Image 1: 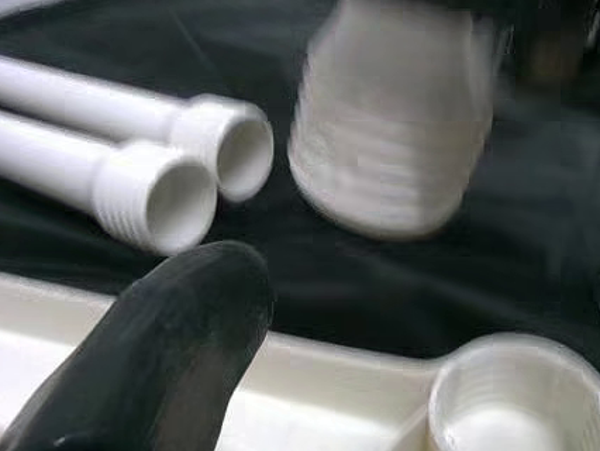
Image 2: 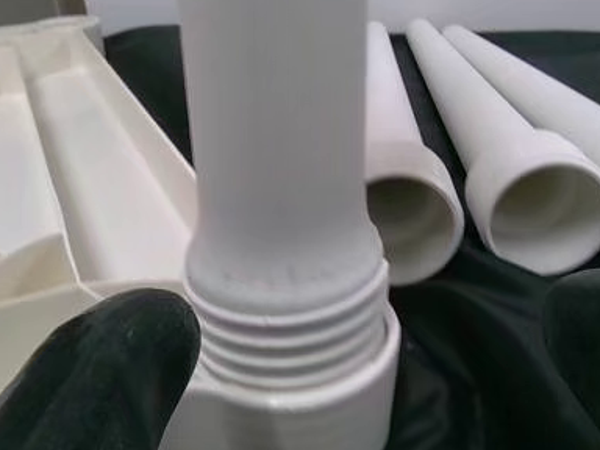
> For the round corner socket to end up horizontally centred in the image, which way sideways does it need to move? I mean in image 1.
right
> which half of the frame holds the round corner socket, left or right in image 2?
right
